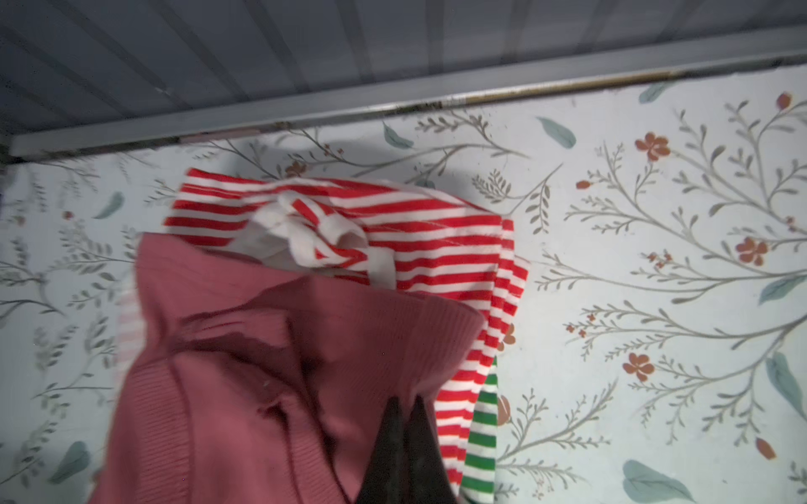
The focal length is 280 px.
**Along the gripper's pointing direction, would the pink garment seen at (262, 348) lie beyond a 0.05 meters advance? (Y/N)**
N

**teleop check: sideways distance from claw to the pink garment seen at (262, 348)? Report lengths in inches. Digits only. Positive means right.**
-2.4

